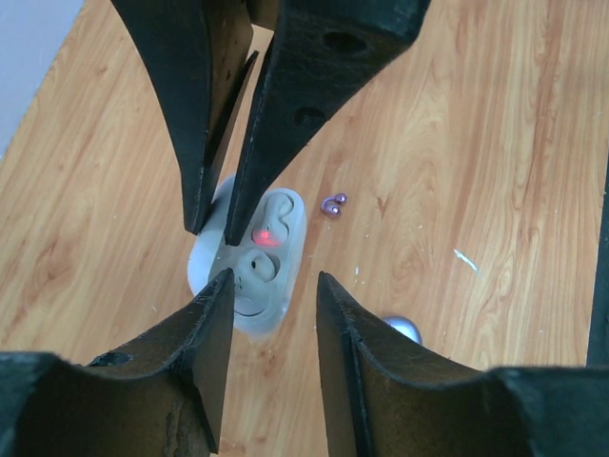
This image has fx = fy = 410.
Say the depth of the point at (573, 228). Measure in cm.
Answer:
41.1 cm
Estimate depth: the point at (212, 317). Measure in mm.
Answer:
100 mm
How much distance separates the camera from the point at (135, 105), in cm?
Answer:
52.6 cm
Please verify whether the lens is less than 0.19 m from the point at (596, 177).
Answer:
no
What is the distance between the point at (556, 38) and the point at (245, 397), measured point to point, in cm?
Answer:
51.7 cm
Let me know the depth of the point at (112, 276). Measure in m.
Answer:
0.453 m
